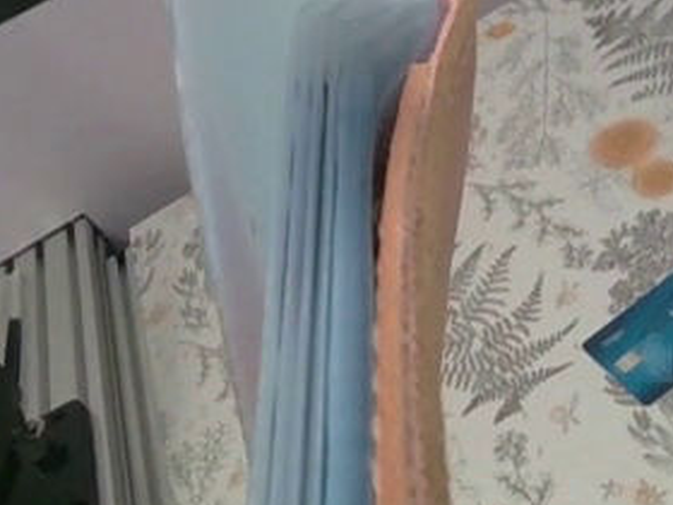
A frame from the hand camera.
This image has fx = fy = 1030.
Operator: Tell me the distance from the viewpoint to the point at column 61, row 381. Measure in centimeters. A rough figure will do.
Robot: It's 70 cm away.
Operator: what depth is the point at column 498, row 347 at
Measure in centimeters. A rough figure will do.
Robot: Roughly 55 cm from the viewpoint.
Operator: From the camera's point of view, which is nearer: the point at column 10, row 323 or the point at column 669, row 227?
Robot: The point at column 669, row 227 is the nearer one.
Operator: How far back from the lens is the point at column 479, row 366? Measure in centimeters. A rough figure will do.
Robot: About 55 cm.
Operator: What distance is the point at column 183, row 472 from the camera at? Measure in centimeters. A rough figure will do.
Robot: It's 60 cm away.
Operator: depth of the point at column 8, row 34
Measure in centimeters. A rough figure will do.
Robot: Depth: 74 cm.
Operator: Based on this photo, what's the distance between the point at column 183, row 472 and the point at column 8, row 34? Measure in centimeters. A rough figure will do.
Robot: That's roughly 35 cm.
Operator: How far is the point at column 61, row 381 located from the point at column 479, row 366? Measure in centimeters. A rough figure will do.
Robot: Around 31 cm, point to point.
